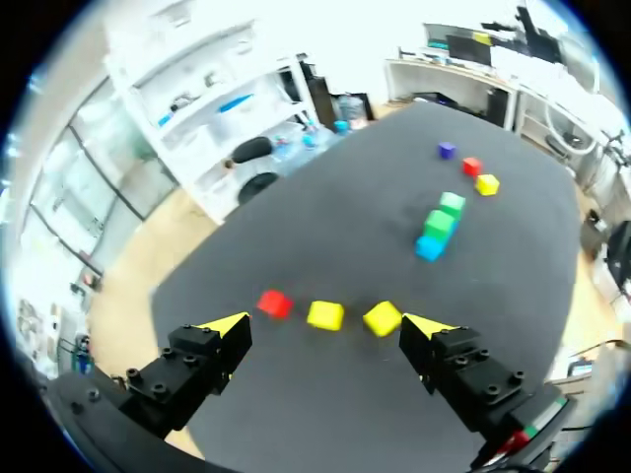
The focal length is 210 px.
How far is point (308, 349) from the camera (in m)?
0.255
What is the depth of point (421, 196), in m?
0.358
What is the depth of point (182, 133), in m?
1.218
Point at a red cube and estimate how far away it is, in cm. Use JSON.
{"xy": [274, 304], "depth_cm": 27.4}
